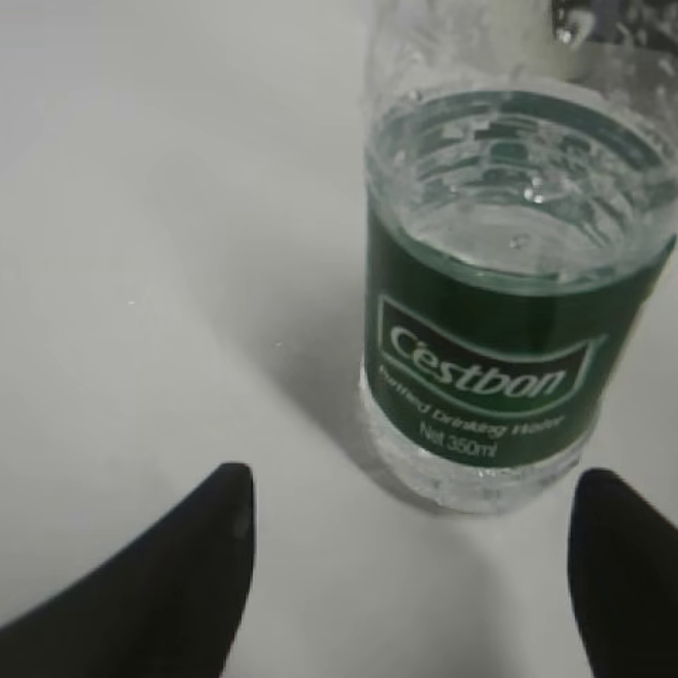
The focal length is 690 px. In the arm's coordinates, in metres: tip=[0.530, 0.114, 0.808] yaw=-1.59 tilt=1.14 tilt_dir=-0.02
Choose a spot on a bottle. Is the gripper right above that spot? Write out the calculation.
Bottle: pixel (499, 324)
Where the gripper would land: (417, 605)
Offset right in the image ~ 0.013 m
Offset up in the image ~ 0.017 m
Image right, in the arm's axes = (cos(yaw), sin(yaw)) = (cos(-1.59), sin(-1.59)) = (-0.019, -1.000)
Image up, in the arm's axes = (-sin(yaw), cos(yaw)) = (1.000, -0.019)
Move = offset right * image right + offset up * image up = 0.013 * (-0.019, -1.000) + 0.017 * (1.000, -0.019) = (0.017, -0.013) m
Goal = tip + move = (0.530, 0.114) + (0.017, -0.013) = (0.547, 0.101) m
Length of the move = sqrt(0.017**2 + (-0.013)**2) = 0.021 m
Lined up (within 0.02 m)? 0.021 >= 0.02, so no
